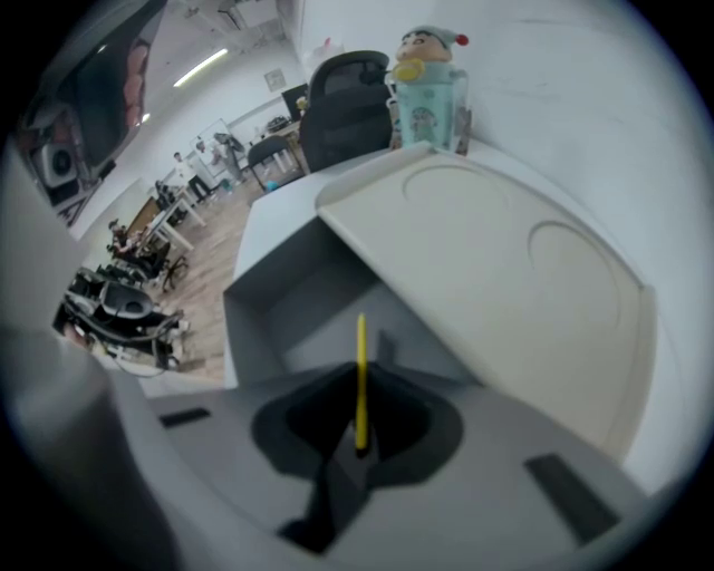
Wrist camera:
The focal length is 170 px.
pixel of the thin yellow stick: (359, 341)
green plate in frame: NO
the beige lid near (508, 286) distance to camera: 6.8 centimetres
point-to-point distance the surface at (512, 225)–the surface at (349, 312): 13.9 centimetres
